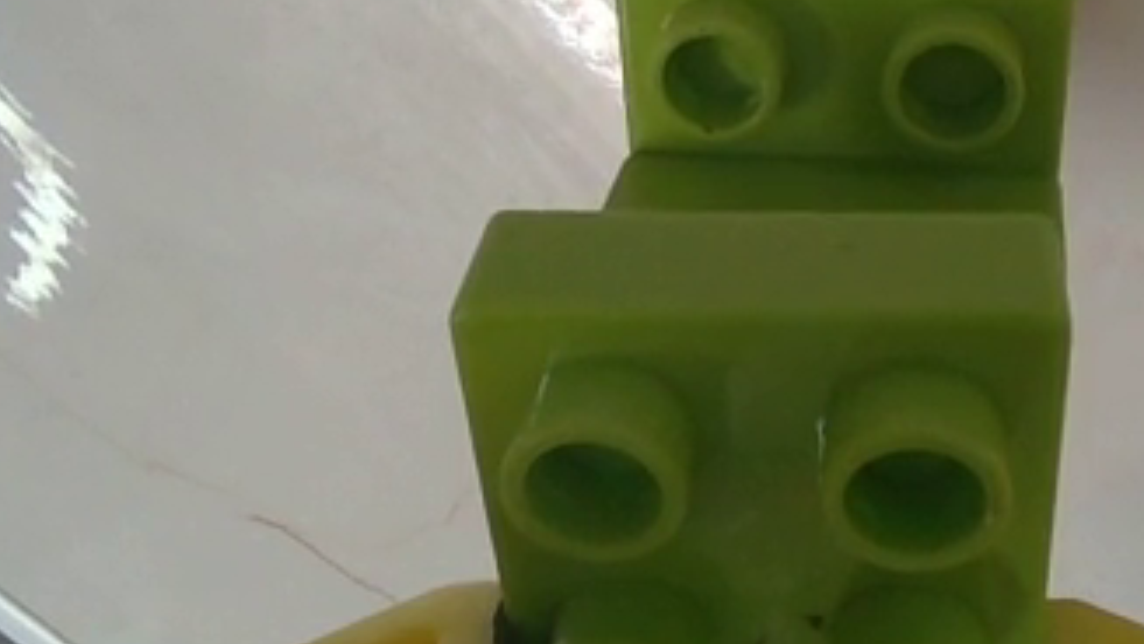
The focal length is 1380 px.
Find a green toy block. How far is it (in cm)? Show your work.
Position in the image: (767, 432)
Opposite edges: (509, 609), (1040, 609)
Size in pixels = 1040 − 509 = 531 px
Actual size ≈ 3.1 cm
Distance = focal length × actual size ÷ size in pixels = 1380 × 3.1 ÷ 531 = 8.1 cm
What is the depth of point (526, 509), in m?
0.073
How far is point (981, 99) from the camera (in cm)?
9.2
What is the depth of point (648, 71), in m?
0.093
